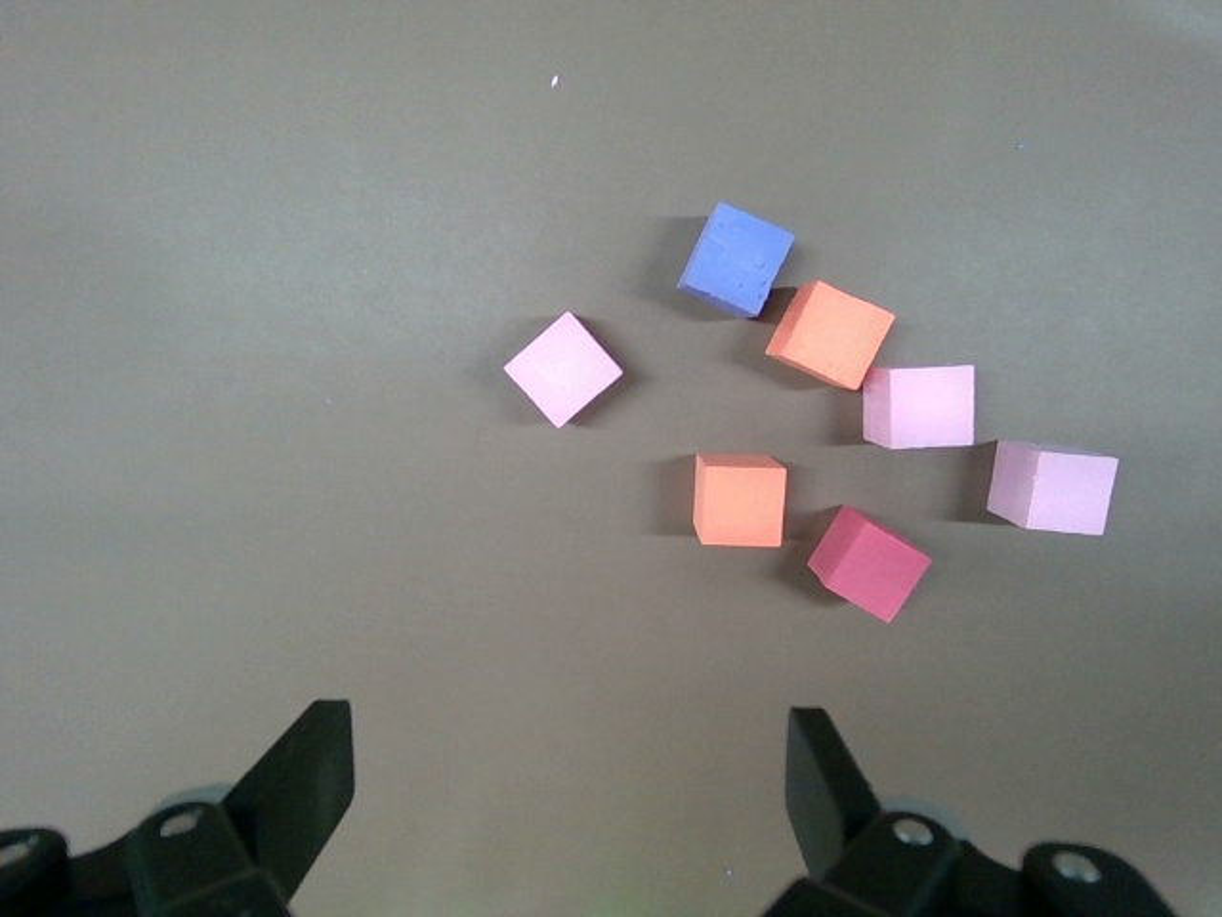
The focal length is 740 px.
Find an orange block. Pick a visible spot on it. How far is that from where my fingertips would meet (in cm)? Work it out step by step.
Where the fingertips would meet: pixel (570, 746), depth ≈ 16.4 cm
Orange block: pixel (829, 335), depth ≈ 53.6 cm
Ahead = object depth - fingertip depth = 53.6 - 16.4 = 37.2 cm
Right of the fingertips ≈ 16.4 cm
Down from the fingertips ≈ -15.7 cm
Straight-line distance = √(ahead² + right² + down²) = √(37.2² + 16.4² + (-15.7)²) = 43.6 cm
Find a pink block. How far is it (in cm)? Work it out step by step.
Location: (863, 562)
Opposite edges: (824, 537), (910, 591)
Size in the image = √((910 - 824)² + (591 - 537)²) = 102 px
True size ≈ 7.6 cm
Depth = focal length · true size / size in the image = 740 · 7.6 / 102 = 55.1 cm
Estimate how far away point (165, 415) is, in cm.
59.9
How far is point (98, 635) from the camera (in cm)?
62.9
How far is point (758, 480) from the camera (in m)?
0.55
